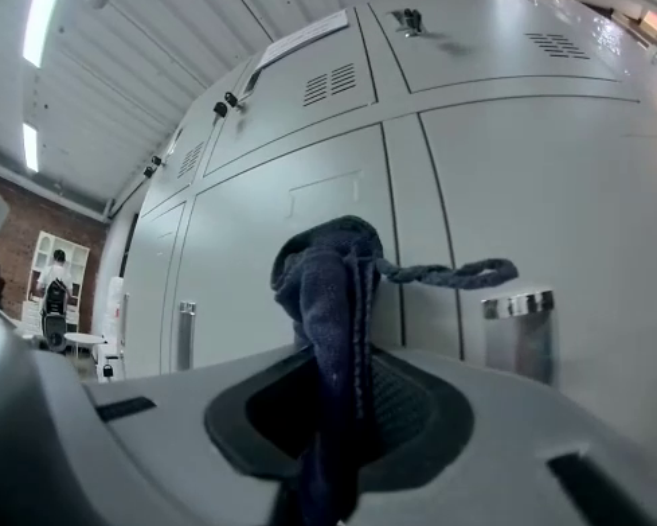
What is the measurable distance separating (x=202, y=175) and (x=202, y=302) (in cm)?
19.7

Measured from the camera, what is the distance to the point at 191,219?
247mm

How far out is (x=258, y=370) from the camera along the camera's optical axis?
7.6 cm

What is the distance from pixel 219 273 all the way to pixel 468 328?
208 mm

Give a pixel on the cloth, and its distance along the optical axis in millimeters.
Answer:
[329, 307], 91 millimeters

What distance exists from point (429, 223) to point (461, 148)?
0.207 ft

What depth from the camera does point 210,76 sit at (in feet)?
3.746

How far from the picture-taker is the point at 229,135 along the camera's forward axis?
0.264 meters

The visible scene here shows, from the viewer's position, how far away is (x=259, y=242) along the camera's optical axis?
0.570 ft

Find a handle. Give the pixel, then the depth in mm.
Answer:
(515,331), 81 mm

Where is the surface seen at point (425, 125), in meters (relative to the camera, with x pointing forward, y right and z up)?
(0.126, 0.074, 0.105)

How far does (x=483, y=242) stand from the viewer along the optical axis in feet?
0.319

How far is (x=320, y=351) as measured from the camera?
9.1 cm

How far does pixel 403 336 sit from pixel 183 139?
0.598 m

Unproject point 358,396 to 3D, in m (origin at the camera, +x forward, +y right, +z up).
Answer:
(0.089, 0.013, -0.064)

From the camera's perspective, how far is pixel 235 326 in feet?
0.548

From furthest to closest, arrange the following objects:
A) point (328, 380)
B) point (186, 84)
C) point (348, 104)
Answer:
1. point (186, 84)
2. point (348, 104)
3. point (328, 380)

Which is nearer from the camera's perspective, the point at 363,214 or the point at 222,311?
the point at 363,214

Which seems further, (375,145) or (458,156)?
(375,145)
